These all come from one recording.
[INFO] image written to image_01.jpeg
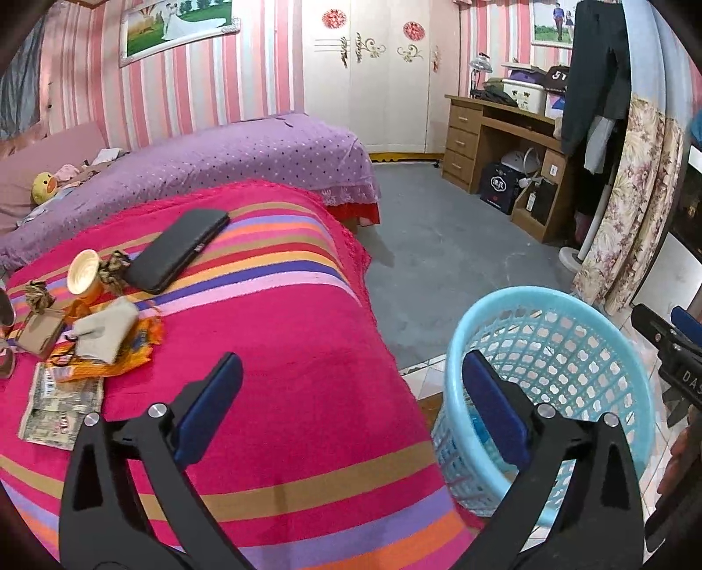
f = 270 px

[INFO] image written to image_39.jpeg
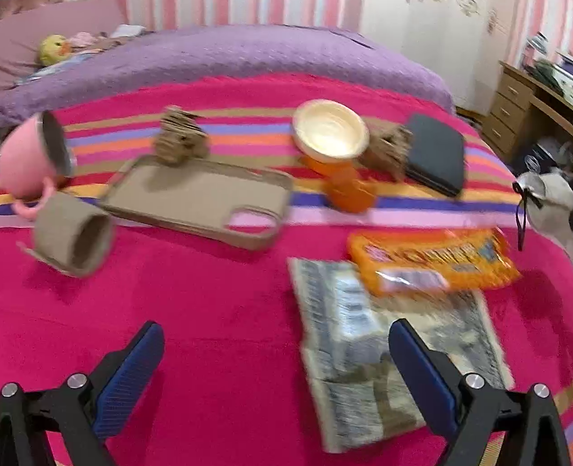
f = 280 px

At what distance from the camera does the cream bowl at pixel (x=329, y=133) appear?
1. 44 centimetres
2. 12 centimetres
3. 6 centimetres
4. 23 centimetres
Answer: 4.
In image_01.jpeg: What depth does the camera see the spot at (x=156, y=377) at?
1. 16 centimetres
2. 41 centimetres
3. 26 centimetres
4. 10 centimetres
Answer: 1.
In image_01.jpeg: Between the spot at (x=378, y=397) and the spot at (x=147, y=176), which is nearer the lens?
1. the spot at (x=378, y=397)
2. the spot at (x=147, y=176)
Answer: 1.
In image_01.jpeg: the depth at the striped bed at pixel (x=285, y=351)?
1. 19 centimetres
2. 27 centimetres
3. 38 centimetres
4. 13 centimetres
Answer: 1.
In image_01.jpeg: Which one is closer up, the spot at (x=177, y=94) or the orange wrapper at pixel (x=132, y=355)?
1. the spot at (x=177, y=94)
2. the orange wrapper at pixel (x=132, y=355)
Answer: 2.
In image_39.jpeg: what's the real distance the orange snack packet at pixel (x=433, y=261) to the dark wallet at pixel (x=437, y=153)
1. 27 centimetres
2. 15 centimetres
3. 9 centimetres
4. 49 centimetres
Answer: 2.
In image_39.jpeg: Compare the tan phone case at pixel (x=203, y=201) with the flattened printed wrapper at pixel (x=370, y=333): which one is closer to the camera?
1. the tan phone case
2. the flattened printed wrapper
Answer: 2.
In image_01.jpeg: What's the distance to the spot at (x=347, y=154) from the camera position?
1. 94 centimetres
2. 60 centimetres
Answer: 1.
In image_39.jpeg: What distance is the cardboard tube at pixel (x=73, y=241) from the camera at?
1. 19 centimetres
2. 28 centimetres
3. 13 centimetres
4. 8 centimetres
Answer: 3.
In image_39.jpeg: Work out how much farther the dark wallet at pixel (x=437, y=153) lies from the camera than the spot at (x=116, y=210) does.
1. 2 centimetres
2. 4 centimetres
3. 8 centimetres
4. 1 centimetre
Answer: 3.
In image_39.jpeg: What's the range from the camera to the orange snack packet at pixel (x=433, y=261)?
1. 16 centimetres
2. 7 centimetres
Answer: 1.
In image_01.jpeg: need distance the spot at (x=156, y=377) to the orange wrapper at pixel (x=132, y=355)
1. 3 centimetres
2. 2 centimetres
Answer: 1.
